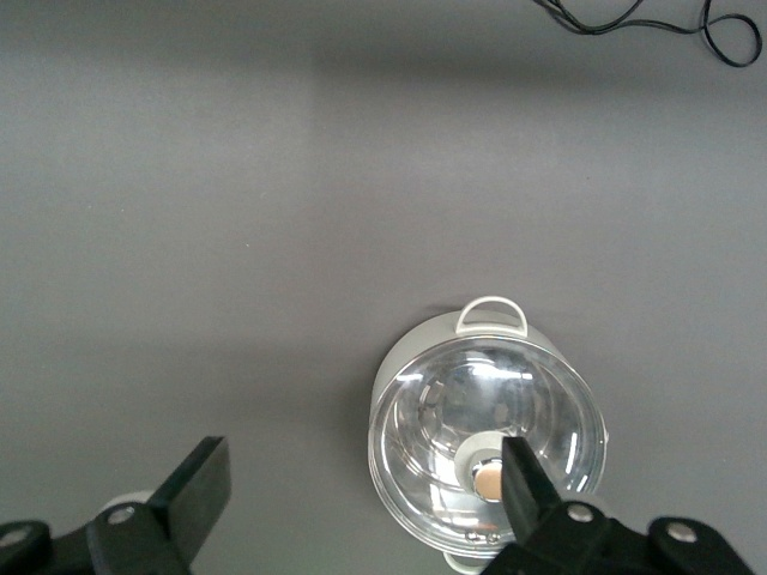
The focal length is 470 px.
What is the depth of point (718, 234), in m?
0.559
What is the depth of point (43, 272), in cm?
59.1
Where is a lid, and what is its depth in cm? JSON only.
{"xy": [475, 389], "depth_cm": 58.0}
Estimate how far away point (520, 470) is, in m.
0.126
